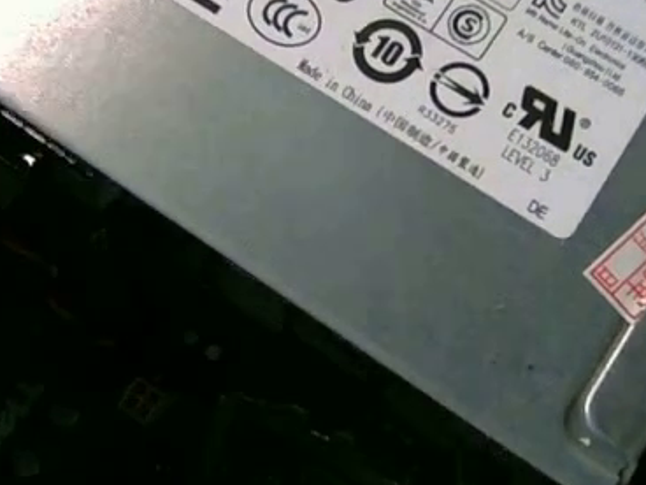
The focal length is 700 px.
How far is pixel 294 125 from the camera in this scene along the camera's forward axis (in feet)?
0.229

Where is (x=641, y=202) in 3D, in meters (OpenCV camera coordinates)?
(0.031, -0.004, 0.065)

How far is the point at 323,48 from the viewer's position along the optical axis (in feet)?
0.234

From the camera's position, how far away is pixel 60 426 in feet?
0.677

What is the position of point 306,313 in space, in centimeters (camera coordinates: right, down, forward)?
(-0.1, 0.7, 6.7)

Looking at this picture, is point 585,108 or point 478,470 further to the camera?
point 478,470

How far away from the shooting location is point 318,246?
67 mm

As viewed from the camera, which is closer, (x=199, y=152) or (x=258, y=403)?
(x=199, y=152)

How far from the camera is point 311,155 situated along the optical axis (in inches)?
2.72

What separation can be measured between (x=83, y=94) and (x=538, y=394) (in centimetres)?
5.4

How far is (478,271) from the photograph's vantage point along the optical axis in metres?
0.065

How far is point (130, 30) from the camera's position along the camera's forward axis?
74 millimetres

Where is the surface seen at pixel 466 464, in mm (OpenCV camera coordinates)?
(42, 65, 198)

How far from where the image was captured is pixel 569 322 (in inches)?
2.49

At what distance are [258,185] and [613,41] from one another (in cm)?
3.9

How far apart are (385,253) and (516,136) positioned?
0.69 inches

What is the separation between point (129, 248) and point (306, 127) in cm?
15.9

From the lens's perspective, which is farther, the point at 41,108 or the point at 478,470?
the point at 478,470

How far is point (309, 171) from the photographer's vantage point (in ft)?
0.226
